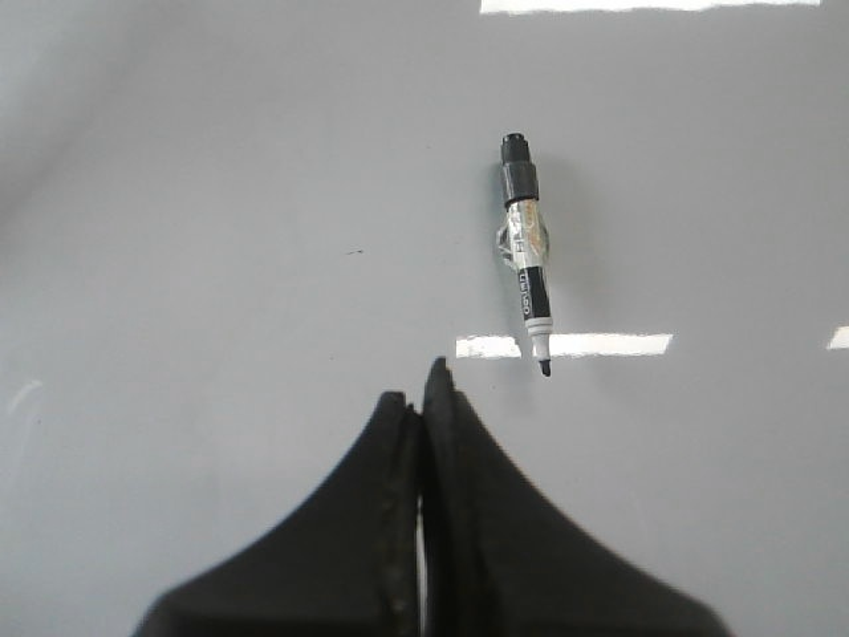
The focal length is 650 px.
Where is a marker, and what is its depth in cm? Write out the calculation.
Location: (523, 235)
Opposite edges: (516, 133), (528, 331)
Span in pixels = √((528 − 516)² + (331 − 133)²) = 198 px
Physical span ≈ 11.3 cm
Depth = focal length × physical span / span in pixels = 650 × 11.3 / 198 = 37.1 cm
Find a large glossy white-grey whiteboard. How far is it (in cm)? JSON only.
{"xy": [252, 206], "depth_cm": 38.2}
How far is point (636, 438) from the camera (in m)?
0.363
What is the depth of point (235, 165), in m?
0.386
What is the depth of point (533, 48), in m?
0.401
